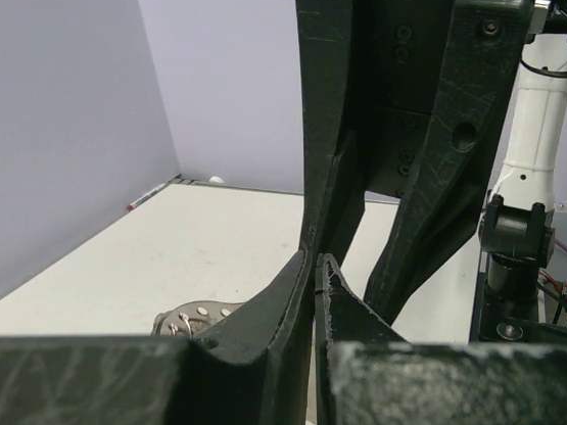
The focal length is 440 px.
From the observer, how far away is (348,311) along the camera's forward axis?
0.09 metres

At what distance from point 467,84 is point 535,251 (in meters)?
0.43

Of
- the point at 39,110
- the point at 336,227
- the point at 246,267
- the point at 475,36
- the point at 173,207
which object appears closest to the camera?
the point at 475,36

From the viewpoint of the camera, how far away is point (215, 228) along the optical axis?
859 mm

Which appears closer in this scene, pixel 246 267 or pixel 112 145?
pixel 246 267

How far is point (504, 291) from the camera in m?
0.55

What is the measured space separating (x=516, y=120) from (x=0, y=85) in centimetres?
76.9

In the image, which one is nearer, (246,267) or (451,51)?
(451,51)

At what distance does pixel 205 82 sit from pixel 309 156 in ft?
2.92

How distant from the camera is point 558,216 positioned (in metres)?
0.74

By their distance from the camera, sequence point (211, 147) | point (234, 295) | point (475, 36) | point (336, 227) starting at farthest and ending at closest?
point (211, 147)
point (234, 295)
point (336, 227)
point (475, 36)

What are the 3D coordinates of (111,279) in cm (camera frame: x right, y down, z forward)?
(-27.8, 11.0, 75.6)

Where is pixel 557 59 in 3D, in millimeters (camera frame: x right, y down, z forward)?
(287, -160, 431)

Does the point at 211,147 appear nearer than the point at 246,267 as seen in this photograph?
No

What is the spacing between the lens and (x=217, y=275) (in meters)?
0.72

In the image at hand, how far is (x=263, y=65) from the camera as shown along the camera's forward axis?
912mm

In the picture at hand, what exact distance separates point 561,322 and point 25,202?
0.86 meters

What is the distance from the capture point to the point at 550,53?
0.43 m

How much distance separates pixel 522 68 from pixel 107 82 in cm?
78.0

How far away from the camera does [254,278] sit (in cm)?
70.0

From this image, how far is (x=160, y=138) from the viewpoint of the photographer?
3.544ft

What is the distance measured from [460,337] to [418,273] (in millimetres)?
422

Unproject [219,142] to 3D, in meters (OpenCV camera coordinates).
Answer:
(-0.147, -0.164, 1.056)
